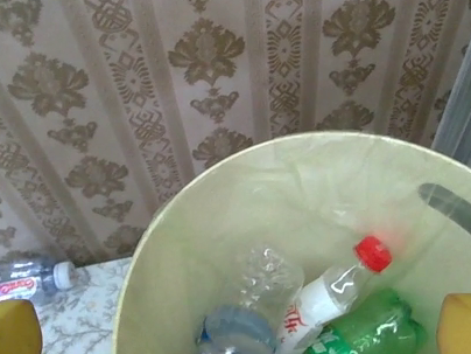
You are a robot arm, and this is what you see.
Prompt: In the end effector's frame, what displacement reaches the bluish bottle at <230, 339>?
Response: 0.2 centimeters to the left, then 23.1 centimeters down, then 20.2 centimeters forward

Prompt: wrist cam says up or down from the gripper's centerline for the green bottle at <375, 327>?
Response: Down

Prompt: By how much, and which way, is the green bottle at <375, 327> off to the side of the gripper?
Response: 13.0 centimeters to the right

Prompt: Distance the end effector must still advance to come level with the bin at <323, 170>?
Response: 23.9 centimeters

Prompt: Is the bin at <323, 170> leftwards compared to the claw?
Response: Nope

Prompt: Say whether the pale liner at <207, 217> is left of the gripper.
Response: Yep

